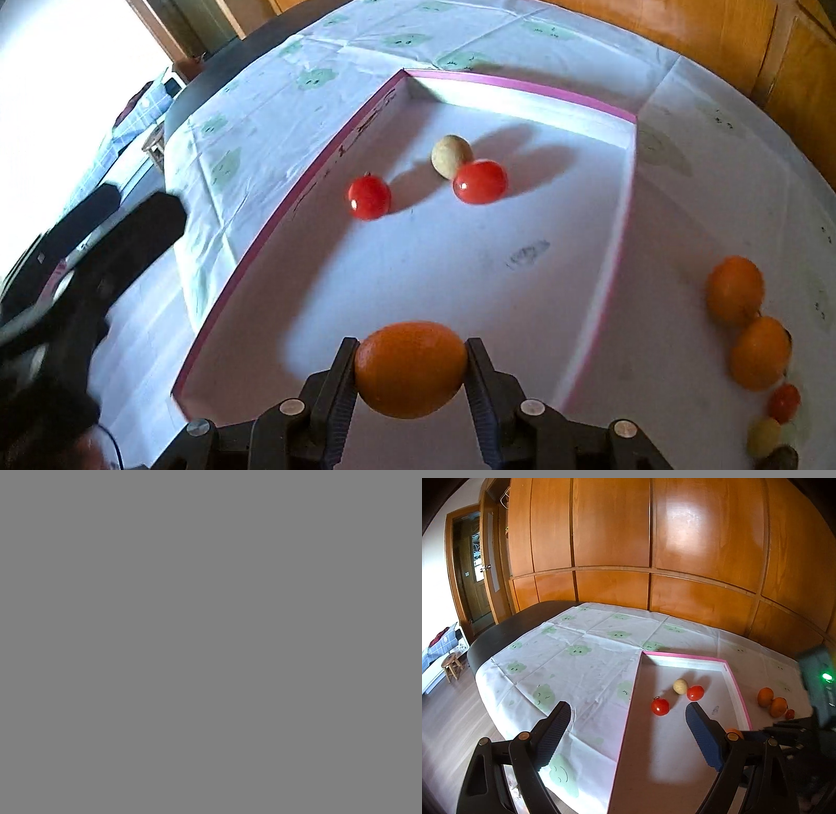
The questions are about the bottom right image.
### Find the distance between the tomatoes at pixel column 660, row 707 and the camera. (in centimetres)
21.9

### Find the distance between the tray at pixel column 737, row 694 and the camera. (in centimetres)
22.6

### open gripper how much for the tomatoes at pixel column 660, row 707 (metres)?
0.029

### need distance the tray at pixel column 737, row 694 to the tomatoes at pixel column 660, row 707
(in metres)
0.146

